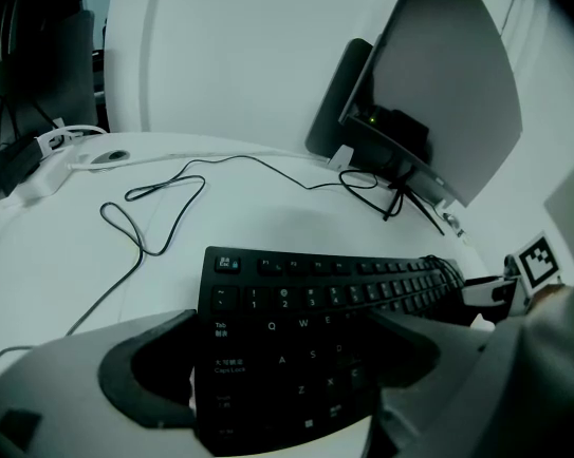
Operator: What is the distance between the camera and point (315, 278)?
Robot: ~4.9 inches
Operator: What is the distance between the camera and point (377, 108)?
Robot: ~6.8 inches
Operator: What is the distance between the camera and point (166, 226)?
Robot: ~5.0 inches
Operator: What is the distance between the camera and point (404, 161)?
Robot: ~13.8 inches
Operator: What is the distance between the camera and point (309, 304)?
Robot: ~4.0 inches
